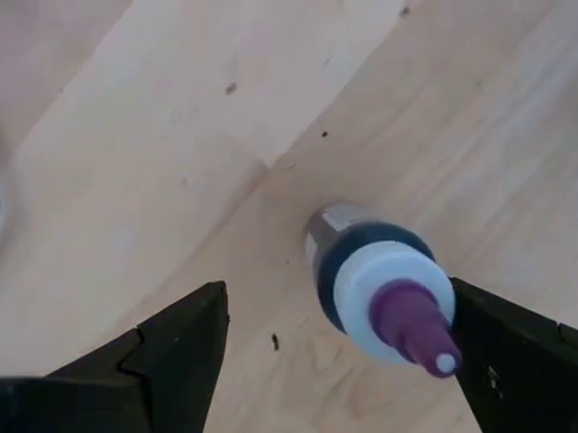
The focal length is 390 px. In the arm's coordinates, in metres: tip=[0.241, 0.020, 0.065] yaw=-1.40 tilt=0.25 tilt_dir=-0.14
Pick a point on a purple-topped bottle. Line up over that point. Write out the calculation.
Purple-topped bottle: pixel (387, 295)
Where the gripper would land: (328, 288)
Offset right in the picture ≈ 0.009 m
Offset up in the picture ≈ 0.005 m
Picture right, in the arm's axes = (cos(yaw), sin(yaw)) = (cos(-1.40), sin(-1.40)) = (0.170, -0.985)
Picture up, in the arm's axes = (-sin(yaw), cos(yaw)) = (0.985, 0.170)
Move = offset right × picture right + offset up × picture up = 0.009 × (0.170, -0.985) + 0.005 × (0.985, 0.170) = (0.006, -0.008) m
New position = tip + move = (0.241, 0.020) + (0.006, -0.008) = (0.247, 0.012) m
Distance to move = √(0.006² + (-0.008)²) = 0.010 m
Lined up before the move (within 0.02 m)? 0.010 < 0.02, so yes
